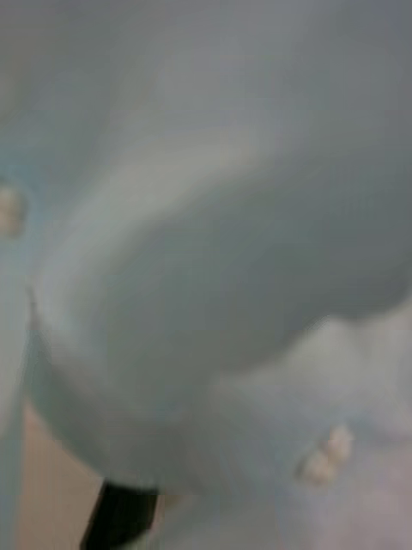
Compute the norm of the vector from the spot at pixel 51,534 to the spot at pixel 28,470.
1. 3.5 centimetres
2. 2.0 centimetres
2

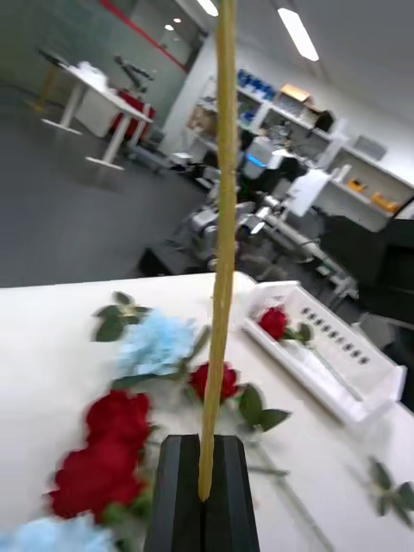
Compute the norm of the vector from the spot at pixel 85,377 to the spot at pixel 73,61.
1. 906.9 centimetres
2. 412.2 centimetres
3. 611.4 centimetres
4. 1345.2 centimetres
3

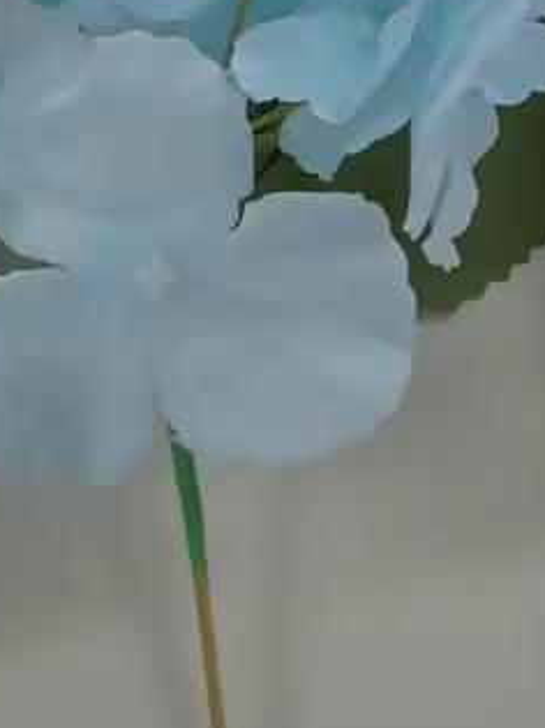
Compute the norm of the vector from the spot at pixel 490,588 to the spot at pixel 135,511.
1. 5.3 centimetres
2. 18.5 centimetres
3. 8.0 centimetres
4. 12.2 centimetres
3

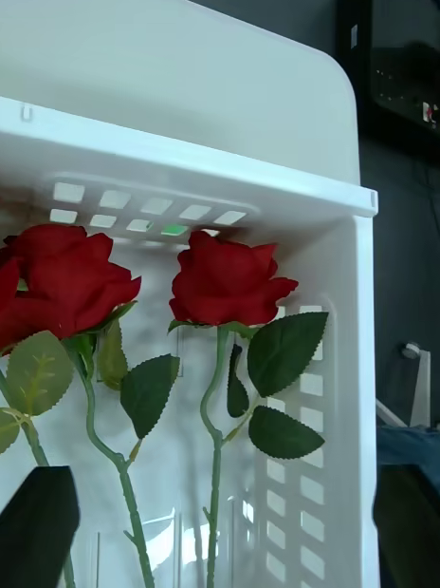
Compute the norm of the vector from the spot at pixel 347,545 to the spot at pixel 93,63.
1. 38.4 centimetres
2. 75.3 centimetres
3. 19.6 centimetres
1

